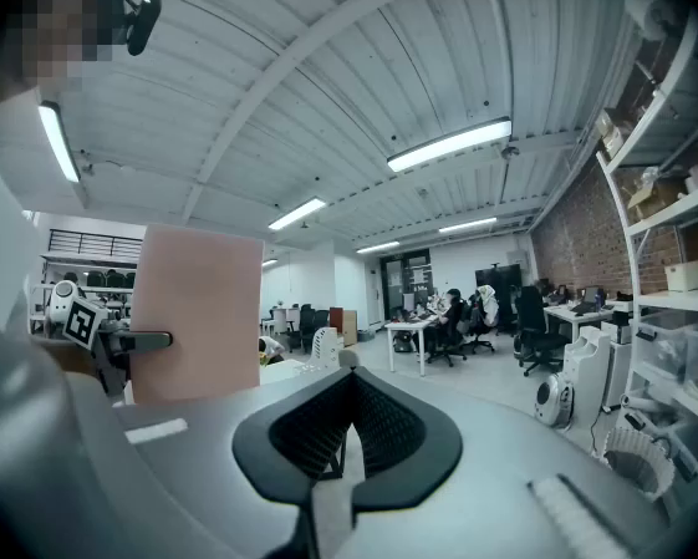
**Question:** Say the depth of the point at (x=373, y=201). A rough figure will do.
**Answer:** About 273 centimeters.

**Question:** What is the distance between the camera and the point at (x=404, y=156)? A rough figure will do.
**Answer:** About 155 centimeters.

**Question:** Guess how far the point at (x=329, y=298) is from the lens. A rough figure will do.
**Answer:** About 480 centimeters.

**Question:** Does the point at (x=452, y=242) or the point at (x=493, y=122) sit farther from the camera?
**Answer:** The point at (x=452, y=242).

